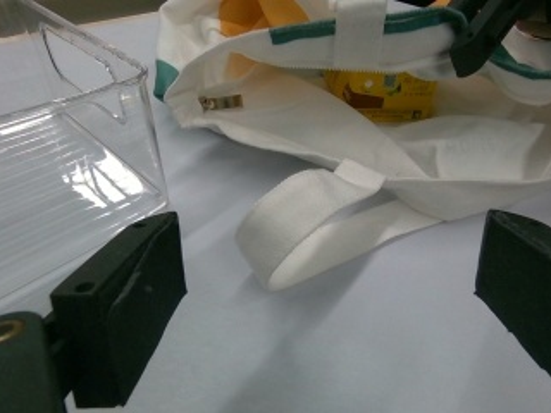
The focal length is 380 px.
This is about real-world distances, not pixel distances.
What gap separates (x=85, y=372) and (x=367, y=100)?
248 millimetres

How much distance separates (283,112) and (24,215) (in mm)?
155

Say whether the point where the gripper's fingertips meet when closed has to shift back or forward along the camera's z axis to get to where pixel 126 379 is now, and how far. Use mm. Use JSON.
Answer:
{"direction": "back", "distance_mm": 40}

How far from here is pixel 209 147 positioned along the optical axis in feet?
0.831

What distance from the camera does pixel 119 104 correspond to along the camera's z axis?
155 mm

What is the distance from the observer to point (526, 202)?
0.229 metres

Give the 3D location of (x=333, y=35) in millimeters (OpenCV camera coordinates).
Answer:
(30, -90, 193)

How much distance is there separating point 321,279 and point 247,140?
96mm

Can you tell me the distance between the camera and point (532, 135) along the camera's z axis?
0.259 metres

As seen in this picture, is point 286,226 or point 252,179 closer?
point 286,226

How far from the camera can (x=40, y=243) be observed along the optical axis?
18.4 centimetres

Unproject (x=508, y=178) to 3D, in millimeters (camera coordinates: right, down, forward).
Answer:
(149, -18, 229)

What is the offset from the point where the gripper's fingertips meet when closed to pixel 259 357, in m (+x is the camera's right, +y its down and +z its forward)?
(-0.022, 0.053, 0.037)

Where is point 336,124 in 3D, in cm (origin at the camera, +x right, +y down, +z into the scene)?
(4.0, -5.4, 24.3)

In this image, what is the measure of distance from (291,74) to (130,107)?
0.127 metres

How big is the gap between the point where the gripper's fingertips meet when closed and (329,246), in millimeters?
77

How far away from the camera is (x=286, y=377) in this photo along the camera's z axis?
0.144 metres

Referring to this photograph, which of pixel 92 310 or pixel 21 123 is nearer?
pixel 92 310

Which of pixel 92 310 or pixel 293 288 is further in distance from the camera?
pixel 293 288

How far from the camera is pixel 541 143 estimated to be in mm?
253

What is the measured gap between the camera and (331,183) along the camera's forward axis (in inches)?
6.49

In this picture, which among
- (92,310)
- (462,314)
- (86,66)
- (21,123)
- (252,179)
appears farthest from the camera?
(86,66)

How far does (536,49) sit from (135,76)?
25.7 centimetres

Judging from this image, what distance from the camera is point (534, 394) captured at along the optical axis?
0.142m

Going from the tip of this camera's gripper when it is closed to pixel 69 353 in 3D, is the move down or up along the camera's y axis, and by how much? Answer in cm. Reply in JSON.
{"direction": "down", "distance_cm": 1.8}

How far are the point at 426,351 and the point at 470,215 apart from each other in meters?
0.099

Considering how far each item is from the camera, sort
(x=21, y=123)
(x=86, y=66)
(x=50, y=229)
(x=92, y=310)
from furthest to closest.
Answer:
(x=86, y=66), (x=50, y=229), (x=21, y=123), (x=92, y=310)
